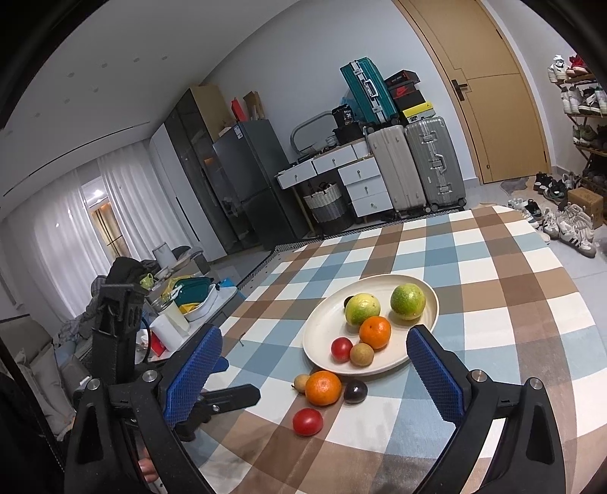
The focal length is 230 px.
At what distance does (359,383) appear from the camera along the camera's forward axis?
22.9 cm

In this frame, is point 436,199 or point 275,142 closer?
point 436,199

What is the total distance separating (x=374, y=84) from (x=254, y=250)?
102.25 inches

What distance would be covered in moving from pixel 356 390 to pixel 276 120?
3072 mm

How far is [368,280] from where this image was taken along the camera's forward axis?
399mm

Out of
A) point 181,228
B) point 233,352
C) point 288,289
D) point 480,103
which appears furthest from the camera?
point 181,228

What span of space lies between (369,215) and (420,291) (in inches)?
80.17

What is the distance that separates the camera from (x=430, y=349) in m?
0.088

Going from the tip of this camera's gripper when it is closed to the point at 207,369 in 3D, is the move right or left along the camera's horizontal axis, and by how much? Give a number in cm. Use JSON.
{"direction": "left", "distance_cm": 4.9}

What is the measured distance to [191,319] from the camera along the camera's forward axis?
0.845 metres

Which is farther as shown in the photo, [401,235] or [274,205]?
[274,205]

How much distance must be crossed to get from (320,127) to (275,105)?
72.0cm

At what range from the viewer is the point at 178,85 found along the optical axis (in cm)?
202.9

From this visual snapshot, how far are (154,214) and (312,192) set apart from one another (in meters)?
2.820

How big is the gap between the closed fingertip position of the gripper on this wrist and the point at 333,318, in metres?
0.255

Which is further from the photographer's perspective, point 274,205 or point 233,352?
point 274,205

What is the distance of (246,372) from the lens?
0.342m

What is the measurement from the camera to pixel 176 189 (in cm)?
334.0

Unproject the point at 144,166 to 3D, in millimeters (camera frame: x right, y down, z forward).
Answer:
(-3004, -1704, 3039)

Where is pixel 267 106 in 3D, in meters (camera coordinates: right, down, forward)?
(-0.611, -2.020, 2.465)

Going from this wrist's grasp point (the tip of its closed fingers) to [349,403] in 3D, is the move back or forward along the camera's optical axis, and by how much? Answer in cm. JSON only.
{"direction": "forward", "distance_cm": 10.0}

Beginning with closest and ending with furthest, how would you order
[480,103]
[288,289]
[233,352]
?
1. [233,352]
2. [288,289]
3. [480,103]

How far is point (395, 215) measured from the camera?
2.044 m

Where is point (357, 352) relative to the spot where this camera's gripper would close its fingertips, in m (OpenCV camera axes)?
(0.051, 0.070, 0.133)

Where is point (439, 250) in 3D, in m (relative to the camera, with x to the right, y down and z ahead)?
(0.256, -0.027, 0.431)

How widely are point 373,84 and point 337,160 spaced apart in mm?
810

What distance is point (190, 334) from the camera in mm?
767
